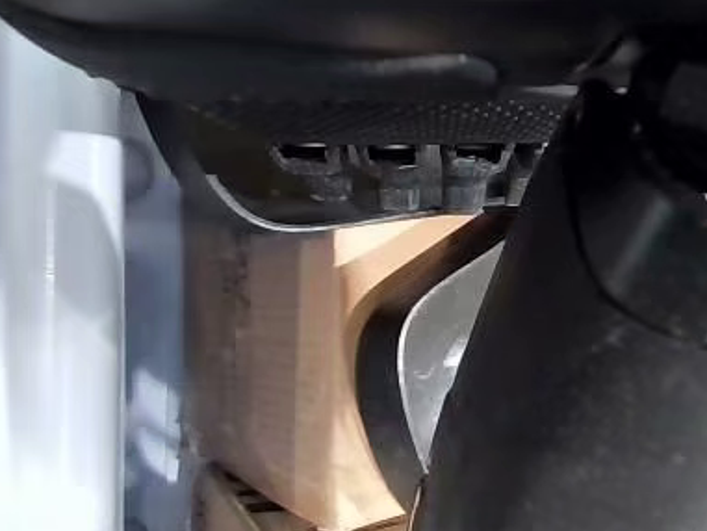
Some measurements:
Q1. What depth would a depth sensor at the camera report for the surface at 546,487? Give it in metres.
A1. 0.063

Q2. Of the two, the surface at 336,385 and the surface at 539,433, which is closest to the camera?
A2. surface at 539,433

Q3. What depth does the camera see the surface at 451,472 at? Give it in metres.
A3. 0.074

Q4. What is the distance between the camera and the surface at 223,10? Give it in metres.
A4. 0.054

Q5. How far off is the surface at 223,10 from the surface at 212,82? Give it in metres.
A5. 0.013

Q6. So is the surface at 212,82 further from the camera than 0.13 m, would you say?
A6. no

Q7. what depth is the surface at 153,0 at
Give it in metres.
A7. 0.054

